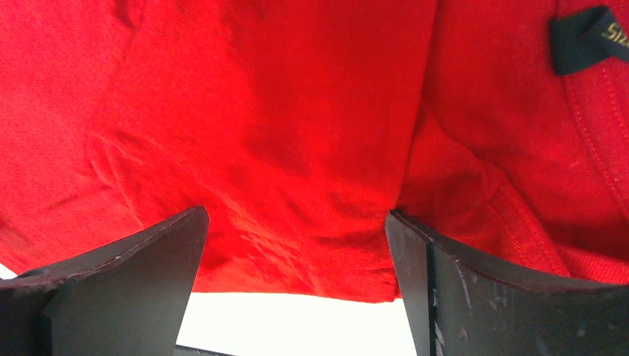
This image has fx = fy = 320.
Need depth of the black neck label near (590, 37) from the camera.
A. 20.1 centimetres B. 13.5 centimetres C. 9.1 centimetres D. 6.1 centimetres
C. 9.1 centimetres
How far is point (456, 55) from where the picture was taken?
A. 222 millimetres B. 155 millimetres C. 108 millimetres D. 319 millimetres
C. 108 millimetres
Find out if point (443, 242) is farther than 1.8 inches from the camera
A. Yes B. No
A. Yes
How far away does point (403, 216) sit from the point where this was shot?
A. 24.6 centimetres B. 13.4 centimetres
B. 13.4 centimetres
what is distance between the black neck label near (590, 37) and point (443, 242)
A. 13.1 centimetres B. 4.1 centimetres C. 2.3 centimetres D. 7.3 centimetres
D. 7.3 centimetres
